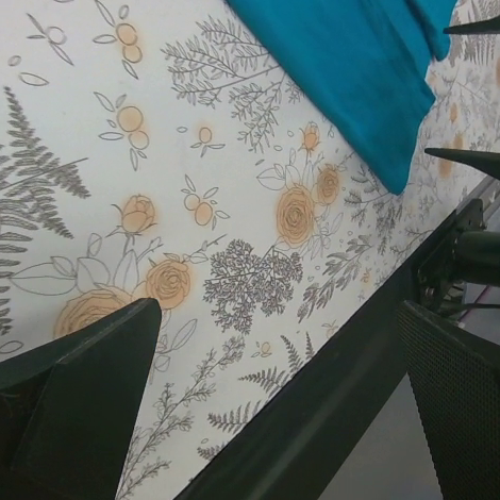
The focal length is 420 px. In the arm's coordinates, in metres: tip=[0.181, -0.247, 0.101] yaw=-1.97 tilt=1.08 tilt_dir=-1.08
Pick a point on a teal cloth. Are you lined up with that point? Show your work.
Teal cloth: pixel (356, 55)
Spot straight below the gripper: (143, 281)
Gap right in the picture ≈ 0.174 m
Gap up in the picture ≈ 0.149 m
Picture right, in the arm's axes = (cos(yaw), sin(yaw)) = (cos(-1.97), sin(-1.97)) = (-0.389, -0.921)
Picture up, in the arm's axes = (-sin(yaw), cos(yaw)) = (0.921, -0.389)
Move = gap right × picture right + gap up × picture up = 0.174 × (-0.389, -0.921) + 0.149 × (0.921, -0.389) = (0.070, -0.218) m
Target = tip + move = (0.181, -0.247) + (0.070, -0.218) = (0.251, -0.465) m
Distance to move = √(0.070² + (-0.218)²) = 0.229 m
Lined up (within 0.02 m)? 0.229 ≥ 0.02, so no
